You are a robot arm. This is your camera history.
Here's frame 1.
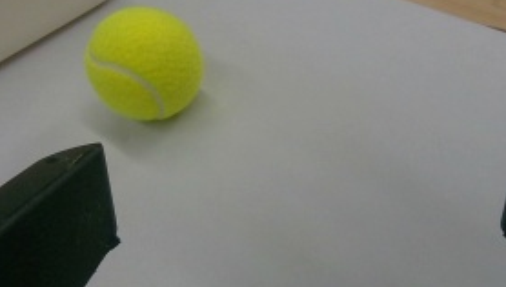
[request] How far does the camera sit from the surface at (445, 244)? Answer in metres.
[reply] 0.189 m
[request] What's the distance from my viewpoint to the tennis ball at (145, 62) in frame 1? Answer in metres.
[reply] 0.216 m
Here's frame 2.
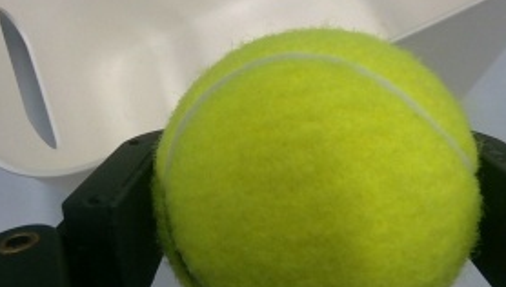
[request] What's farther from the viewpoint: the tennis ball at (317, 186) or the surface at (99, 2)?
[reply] the surface at (99, 2)
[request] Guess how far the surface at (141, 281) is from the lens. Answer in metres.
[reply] 0.081 m
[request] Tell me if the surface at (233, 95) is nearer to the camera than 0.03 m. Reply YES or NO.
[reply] NO
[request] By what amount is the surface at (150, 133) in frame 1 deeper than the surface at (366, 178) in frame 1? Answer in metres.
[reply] 0.035 m
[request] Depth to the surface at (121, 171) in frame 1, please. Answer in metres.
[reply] 0.235 m
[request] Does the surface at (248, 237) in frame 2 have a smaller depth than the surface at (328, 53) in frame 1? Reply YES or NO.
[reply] YES
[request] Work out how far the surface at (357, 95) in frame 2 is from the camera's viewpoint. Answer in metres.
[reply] 0.071 m
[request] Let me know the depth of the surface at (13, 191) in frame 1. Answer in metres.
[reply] 0.071 m
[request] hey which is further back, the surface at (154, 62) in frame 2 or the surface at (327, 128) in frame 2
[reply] the surface at (154, 62) in frame 2
